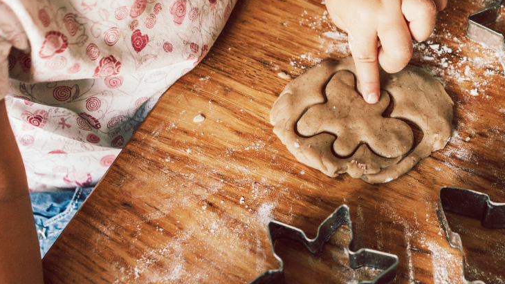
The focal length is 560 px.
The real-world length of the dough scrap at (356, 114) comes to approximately 8.7 centimeters.
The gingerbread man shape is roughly 5.1 centimeters across.
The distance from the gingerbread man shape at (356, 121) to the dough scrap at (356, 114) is 0.4 centimeters.
